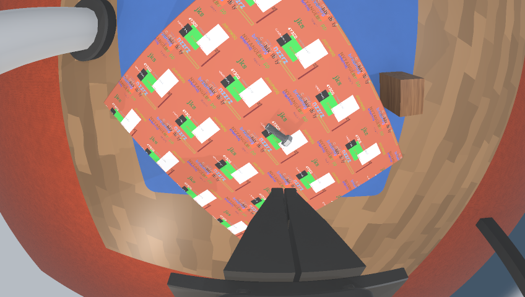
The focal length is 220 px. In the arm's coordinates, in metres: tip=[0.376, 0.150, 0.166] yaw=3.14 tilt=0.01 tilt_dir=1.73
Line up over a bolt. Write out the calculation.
Bolt: at (279, 135)
Where the gripper would land: (277, 141)
Offset right in the image ~ 0.001 m
Offset up in the image ~ 0.009 m
Image right, in the arm's axes = (cos(yaw), sin(yaw)) = (cos(3.14), sin(3.14)) = (-1.000, 0.002)
Image up, in the arm's axes = (-sin(yaw), cos(yaw)) = (-0.002, -1.000)
Move = offset right * image right + offset up * image up = 0.001 * (-1.000, 0.002) + 0.009 * (-0.002, -1.000) = (-0.001, -0.009) m
Target = tip + move = (0.376, 0.150) + (-0.001, -0.009) = (0.375, 0.141) m
Distance to move = sqrt((-0.001)**2 + (-0.009)**2) = 0.009 m
Lined up already (within 0.02 m)? 0.009 < 0.02, so yes
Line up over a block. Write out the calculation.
Block: at (402, 93)
Where the gripper would land: (277, 141)
Offset right in the image ~ 0.135 m
Offset up in the image ~ 0.048 m
Image right, in the arm's axes = (cos(yaw), sin(yaw)) = (cos(3.14), sin(3.14)) = (-1.000, 0.002)
Image up, in the arm's axes = (-sin(yaw), cos(yaw)) = (-0.002, -1.000)
Move = offset right * image right + offset up * image up = 0.135 * (-1.000, 0.002) + 0.048 * (-0.002, -1.000) = (-0.135, -0.048) m
Target = tip + move = (0.376, 0.150) + (-0.135, -0.048) = (0.241, 0.102) m
Distance to move = sqrt((-0.135)**2 + (-0.048)**2) = 0.143 m
Lined up already (within 0.02 m)? 0.143 >= 0.02, so no
